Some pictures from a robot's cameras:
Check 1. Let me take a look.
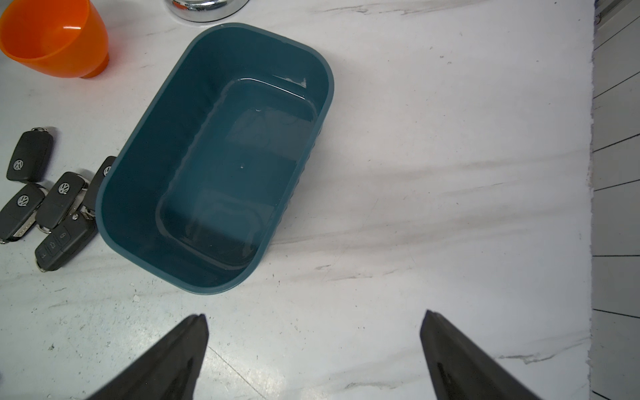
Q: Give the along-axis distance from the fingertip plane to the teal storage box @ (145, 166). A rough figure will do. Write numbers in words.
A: Sixteen centimetres
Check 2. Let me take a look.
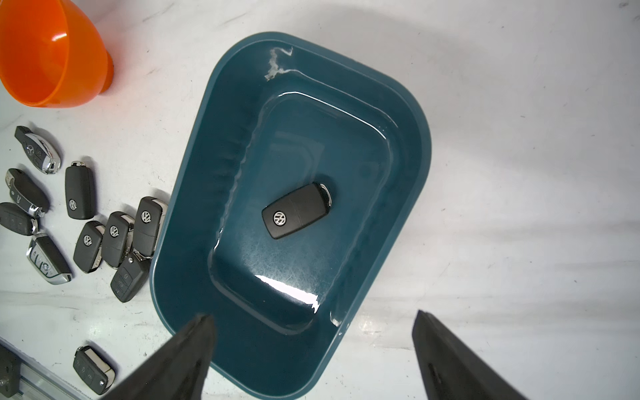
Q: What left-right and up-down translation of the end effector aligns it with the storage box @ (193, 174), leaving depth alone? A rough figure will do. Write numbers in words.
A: Ten centimetres left, two centimetres up
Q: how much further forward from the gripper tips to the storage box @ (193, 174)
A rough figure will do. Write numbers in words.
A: Twelve centimetres
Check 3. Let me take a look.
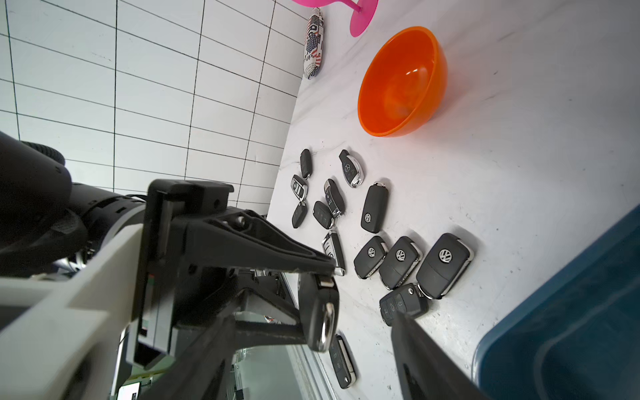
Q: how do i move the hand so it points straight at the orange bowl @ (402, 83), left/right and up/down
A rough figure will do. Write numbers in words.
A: Twelve centimetres right, eight centimetres up
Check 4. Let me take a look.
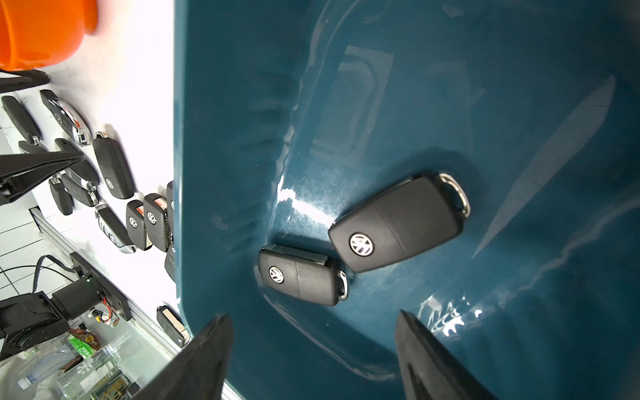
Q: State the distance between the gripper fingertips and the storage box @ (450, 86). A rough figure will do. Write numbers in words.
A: Eleven centimetres
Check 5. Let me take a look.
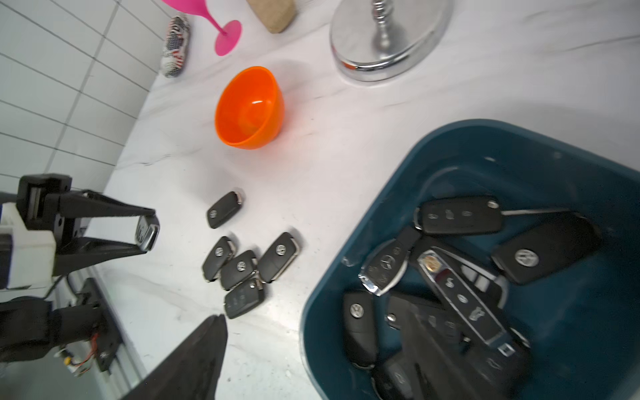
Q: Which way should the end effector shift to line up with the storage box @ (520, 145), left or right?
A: Right
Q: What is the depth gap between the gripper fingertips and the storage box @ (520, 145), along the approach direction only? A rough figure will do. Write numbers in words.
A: Ten centimetres
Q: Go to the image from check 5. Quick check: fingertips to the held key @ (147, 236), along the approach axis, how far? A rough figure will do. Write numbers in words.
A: Fifteen centimetres
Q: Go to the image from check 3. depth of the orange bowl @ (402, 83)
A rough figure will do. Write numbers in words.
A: Thirty centimetres
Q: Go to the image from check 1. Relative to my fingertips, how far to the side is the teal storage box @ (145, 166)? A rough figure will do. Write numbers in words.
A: Eighteen centimetres left
